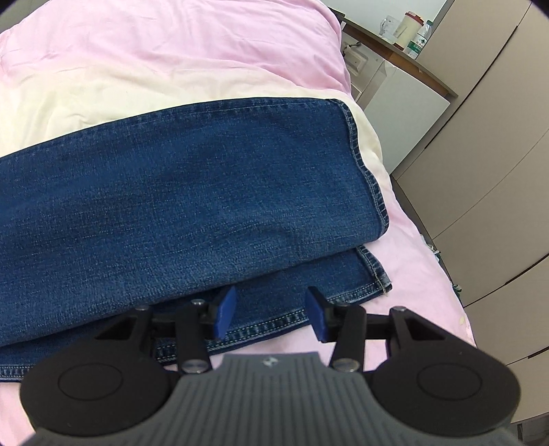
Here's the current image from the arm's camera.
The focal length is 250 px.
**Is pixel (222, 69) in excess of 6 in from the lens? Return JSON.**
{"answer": true}

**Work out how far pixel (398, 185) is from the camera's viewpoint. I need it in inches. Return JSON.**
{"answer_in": 56}

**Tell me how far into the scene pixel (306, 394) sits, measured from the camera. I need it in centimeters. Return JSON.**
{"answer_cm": 5}

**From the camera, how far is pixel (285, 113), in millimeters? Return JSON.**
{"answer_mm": 238}

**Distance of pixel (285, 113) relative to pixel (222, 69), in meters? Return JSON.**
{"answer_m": 0.17}

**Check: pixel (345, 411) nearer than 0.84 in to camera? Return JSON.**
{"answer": false}

